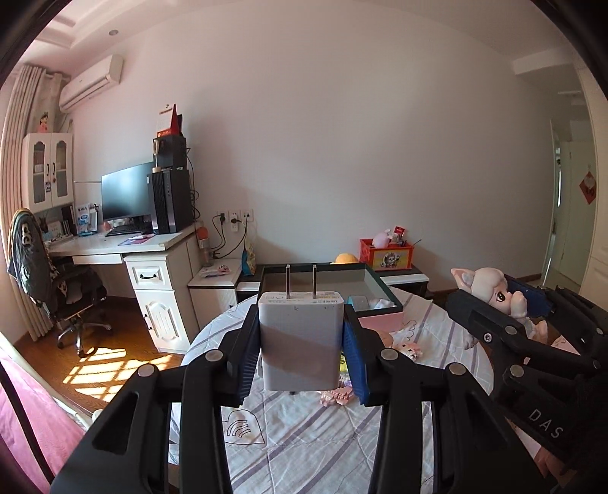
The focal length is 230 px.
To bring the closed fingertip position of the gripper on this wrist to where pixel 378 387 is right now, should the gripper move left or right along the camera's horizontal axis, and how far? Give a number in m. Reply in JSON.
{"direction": "right", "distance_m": 0.026}

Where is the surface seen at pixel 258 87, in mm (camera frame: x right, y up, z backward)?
(-270, 1088, -1268)

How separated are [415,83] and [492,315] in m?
1.917

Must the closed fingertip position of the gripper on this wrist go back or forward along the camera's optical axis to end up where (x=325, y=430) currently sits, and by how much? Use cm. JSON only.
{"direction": "forward", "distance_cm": 9.3}

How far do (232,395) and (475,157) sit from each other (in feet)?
7.161

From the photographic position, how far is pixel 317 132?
1.376 meters

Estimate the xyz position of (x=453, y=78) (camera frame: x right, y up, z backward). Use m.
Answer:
(1.295, 1.444, -1.222)

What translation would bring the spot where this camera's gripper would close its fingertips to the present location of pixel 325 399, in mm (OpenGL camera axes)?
(35, -161, -131)

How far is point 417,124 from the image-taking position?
1.362 meters

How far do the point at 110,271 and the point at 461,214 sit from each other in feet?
10.096

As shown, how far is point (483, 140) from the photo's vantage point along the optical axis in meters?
1.376

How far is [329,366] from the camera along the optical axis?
10.4cm

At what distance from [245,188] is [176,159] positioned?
492 millimetres

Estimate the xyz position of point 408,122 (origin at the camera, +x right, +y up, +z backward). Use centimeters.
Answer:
(78.0, 91.5, -136.1)

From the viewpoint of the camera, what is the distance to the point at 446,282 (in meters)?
1.730

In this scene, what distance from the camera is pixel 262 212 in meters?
1.507

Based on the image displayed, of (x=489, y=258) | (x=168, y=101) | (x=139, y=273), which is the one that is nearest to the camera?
(x=139, y=273)

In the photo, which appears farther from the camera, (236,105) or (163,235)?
(236,105)

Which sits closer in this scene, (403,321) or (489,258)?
(403,321)

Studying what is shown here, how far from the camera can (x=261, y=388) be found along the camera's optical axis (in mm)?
295

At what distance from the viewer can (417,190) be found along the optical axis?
150.1 centimetres

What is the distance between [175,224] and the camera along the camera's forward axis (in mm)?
1193

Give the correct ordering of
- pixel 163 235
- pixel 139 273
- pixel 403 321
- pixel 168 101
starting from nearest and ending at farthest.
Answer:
pixel 403 321, pixel 139 273, pixel 163 235, pixel 168 101

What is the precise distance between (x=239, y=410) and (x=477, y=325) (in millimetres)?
295

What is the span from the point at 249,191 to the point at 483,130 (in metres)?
2.023

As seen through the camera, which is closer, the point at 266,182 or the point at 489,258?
the point at 266,182

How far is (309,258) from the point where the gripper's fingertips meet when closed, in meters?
1.480
